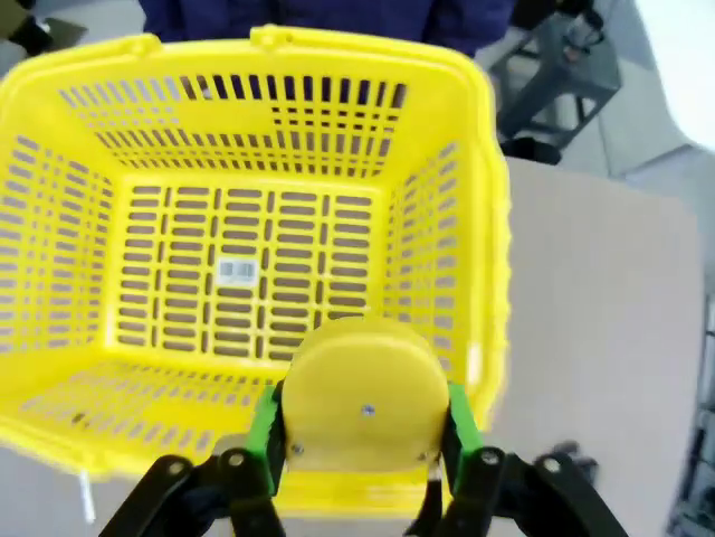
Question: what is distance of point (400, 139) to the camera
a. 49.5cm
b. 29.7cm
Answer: b. 29.7cm

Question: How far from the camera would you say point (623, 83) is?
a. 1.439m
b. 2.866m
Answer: a. 1.439m

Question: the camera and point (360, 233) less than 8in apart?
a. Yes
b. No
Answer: b. No

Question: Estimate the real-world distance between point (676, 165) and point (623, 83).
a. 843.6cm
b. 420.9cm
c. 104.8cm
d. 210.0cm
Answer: c. 104.8cm

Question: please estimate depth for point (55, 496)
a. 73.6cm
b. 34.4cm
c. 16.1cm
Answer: b. 34.4cm

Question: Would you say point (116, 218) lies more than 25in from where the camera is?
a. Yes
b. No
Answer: b. No

